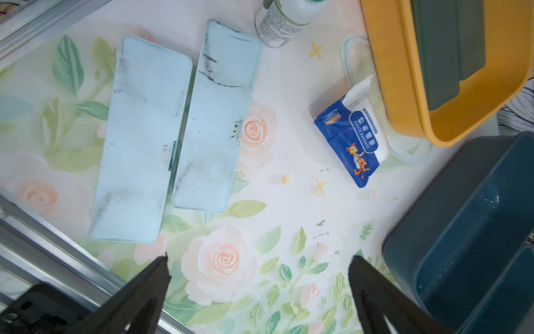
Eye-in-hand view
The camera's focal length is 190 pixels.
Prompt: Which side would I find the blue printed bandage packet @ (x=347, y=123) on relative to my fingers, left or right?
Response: The blue printed bandage packet @ (x=347, y=123)? right.

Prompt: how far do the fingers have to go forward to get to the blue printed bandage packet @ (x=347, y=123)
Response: 0.185 meters.

